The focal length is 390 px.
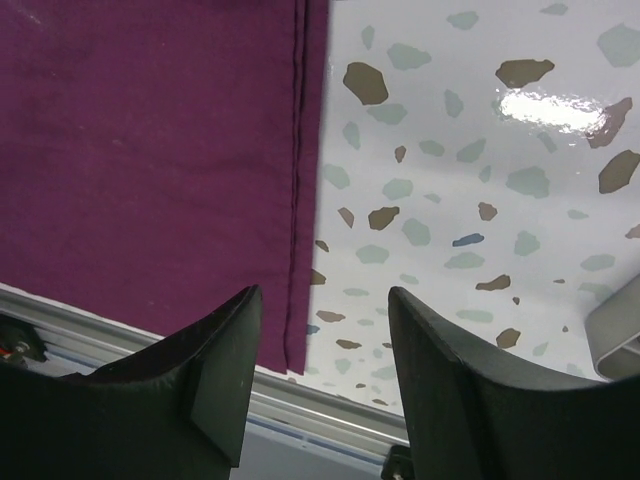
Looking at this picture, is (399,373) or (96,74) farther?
(96,74)

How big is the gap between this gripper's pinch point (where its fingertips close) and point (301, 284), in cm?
11.3

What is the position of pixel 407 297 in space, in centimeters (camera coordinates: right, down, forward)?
(2.5, 1.6, 12.6)

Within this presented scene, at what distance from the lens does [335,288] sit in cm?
25.6

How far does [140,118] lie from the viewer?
0.21 m

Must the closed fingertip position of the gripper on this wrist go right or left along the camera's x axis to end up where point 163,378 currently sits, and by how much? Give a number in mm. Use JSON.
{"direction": "left", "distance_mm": 25}

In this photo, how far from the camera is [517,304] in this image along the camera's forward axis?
0.730 ft

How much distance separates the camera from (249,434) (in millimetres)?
450

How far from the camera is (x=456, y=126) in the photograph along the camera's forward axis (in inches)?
6.67

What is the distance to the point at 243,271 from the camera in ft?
0.88

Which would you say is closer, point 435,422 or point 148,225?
point 435,422

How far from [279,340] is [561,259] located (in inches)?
7.93

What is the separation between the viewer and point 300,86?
17.4cm

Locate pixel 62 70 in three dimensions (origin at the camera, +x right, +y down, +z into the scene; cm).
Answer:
(-13.9, -9.2, 20.4)

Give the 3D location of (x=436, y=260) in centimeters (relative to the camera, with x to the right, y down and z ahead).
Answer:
(6.0, 0.8, 21.9)

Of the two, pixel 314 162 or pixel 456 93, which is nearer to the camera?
pixel 456 93

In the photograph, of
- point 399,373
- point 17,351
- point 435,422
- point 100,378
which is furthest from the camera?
point 17,351

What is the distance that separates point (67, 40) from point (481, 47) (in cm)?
19.4

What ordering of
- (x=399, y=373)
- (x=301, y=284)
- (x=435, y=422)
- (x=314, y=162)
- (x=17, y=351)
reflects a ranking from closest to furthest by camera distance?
(x=435, y=422)
(x=399, y=373)
(x=314, y=162)
(x=301, y=284)
(x=17, y=351)

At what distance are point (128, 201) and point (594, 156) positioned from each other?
0.26 m

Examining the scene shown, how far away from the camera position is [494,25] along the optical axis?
14.2 centimetres

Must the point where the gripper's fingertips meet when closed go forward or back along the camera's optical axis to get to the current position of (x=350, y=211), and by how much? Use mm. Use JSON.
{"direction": "forward", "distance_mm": 65}

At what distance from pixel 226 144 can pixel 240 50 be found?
0.161 ft

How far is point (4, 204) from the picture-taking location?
0.972ft

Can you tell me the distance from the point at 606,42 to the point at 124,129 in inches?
8.92

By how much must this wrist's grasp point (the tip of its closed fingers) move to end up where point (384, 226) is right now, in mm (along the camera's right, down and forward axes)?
(32, -29, 65)
